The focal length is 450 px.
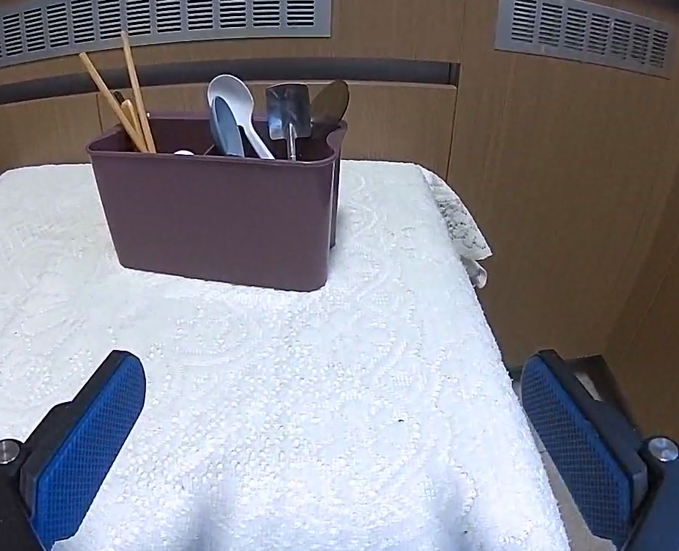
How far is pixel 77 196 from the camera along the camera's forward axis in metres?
0.439

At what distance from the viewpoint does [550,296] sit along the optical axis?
706mm

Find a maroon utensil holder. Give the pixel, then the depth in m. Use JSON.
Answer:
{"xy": [222, 212], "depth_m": 0.301}

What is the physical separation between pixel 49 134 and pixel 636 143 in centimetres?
82.5

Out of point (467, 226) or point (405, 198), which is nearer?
point (405, 198)

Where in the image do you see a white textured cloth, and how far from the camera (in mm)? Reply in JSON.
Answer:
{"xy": [263, 421], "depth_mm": 246}

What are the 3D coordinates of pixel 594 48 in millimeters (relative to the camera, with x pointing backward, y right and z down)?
(-455, 330, -278)

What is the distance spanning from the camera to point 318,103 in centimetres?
31.6

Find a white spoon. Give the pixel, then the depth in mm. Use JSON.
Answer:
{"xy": [237, 113], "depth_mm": 326}

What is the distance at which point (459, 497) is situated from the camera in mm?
209

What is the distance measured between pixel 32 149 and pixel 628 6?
2.712 ft

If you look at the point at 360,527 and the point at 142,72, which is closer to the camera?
the point at 360,527

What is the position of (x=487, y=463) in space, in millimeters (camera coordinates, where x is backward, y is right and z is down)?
(-225, 80, 105)

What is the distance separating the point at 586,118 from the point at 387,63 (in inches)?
11.13

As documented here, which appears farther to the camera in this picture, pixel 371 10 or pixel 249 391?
pixel 371 10

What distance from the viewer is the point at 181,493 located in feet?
0.671

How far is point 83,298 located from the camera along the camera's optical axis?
0.314 metres

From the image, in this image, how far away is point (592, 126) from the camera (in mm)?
521

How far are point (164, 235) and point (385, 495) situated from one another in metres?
0.236

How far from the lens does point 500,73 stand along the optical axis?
47.7 cm
